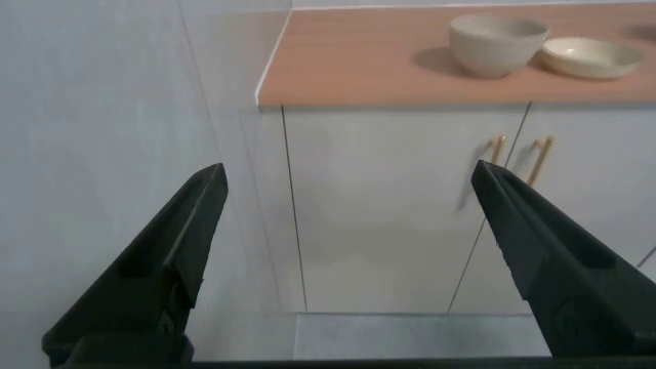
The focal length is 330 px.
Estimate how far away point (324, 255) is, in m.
0.743
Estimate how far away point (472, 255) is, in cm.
73.3
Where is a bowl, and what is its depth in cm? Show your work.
Pixel: (495, 42)
Edges: (450, 43), (537, 50)
Apparent size = sqrt((537 - 450)^2 + (50 - 43)^2) = 87 px
True size: about 12.6 cm
Depth = focal length * true size / apparent size = 330 * 12.6 / 87 = 47.8 cm
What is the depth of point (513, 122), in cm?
50.9
